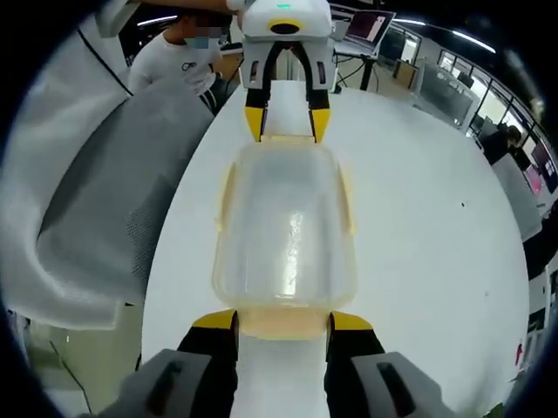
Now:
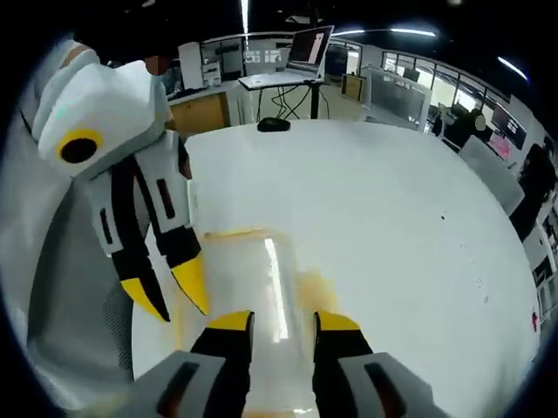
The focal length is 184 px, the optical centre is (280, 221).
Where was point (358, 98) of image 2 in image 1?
[409, 86]
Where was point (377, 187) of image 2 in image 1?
[411, 159]
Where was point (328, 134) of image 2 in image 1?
[375, 106]
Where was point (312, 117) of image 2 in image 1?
[362, 89]
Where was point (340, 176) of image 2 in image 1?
[380, 140]
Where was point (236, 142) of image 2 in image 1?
[290, 92]
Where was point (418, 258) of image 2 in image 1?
[435, 227]
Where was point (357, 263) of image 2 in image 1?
[384, 209]
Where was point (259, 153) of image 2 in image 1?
hidden
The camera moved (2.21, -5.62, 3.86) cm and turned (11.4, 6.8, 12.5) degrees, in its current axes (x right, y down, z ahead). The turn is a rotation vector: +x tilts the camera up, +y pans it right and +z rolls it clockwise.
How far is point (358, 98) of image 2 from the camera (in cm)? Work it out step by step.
Match in image 1: (409, 86)
Lens distortion: too large to triangulate
Depth by eye ≈ 366.7 cm
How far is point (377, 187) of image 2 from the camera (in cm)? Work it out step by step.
Match in image 1: (411, 159)
Lens distortion: too large to triangulate
Depth by eye ≈ 33.7 cm
